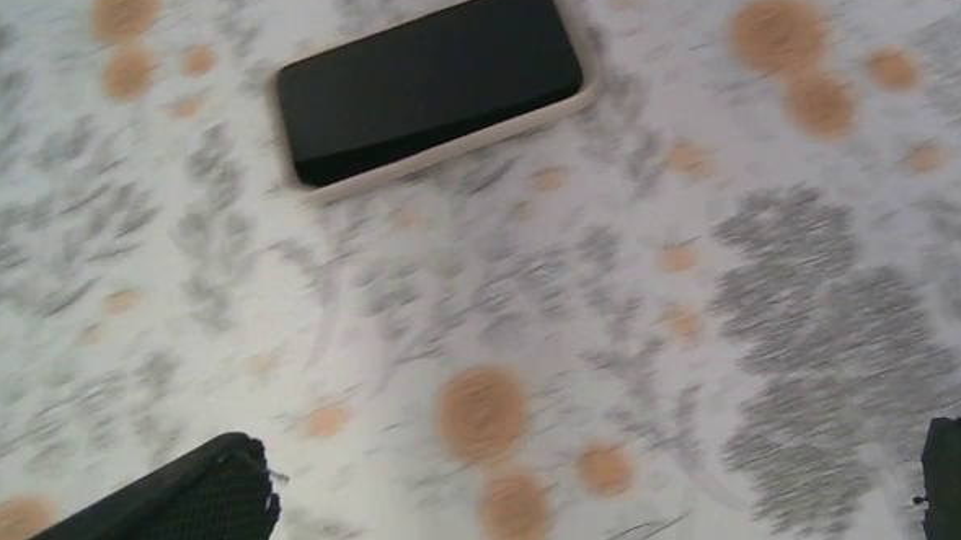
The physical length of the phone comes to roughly 15 centimeters.
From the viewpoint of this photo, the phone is 33 centimeters away.
